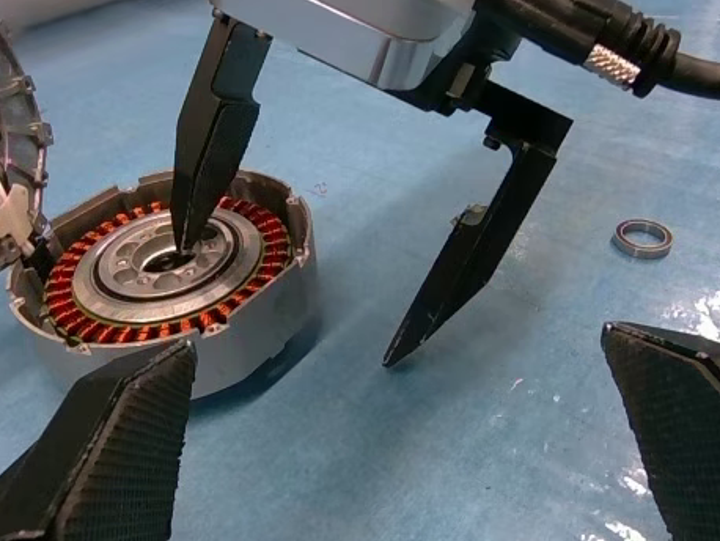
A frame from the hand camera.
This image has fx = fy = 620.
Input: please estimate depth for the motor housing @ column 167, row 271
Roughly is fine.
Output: ~20 cm
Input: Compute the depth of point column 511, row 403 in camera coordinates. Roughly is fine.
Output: ~20 cm
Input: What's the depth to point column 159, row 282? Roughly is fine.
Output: ~20 cm
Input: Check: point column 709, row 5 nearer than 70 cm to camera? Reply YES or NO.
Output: YES
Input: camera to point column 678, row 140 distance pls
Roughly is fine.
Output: ~32 cm
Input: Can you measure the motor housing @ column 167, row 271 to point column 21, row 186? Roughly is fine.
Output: ~6 cm
